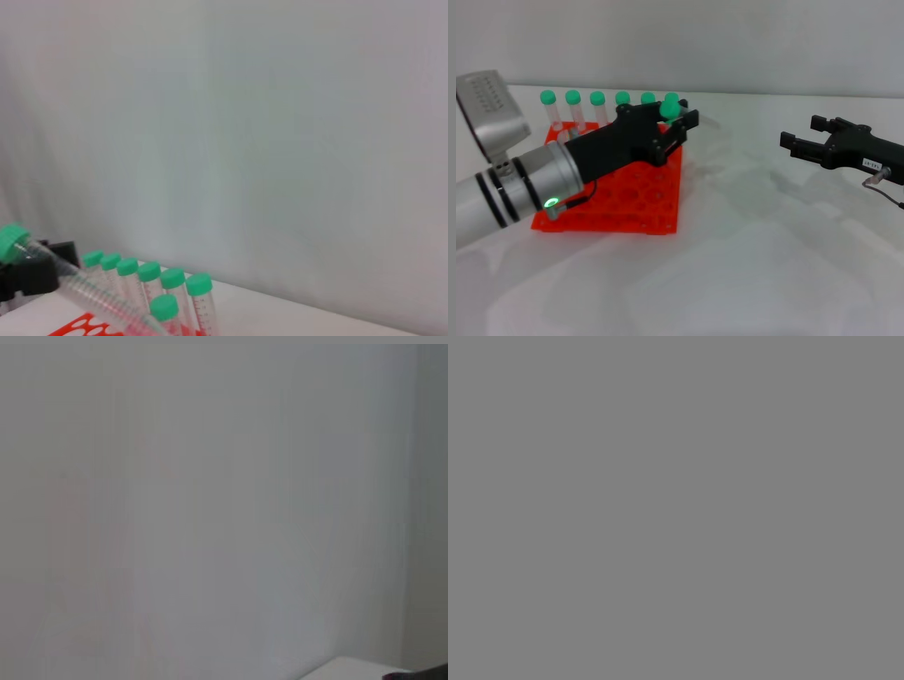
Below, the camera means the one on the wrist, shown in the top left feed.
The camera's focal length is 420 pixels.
For the spot at pixel (168, 317) and the spot at pixel (259, 300), whose distance to the camera is larger? Reply in plain English.

It would be the spot at pixel (259, 300).

Calculate the distance from the spot at pixel (273, 232) to the spot at pixel (79, 42). Reply in plain English.

They're about 39.8 cm apart.

What distance separates the spot at pixel (273, 232) from the camera? Reply in plain English.

47.7 cm or so.

Compare the depth of the spot at pixel (73, 168) and the spot at pixel (408, 278). Which is farther? Reply in plain English.

My answer is the spot at pixel (73, 168).

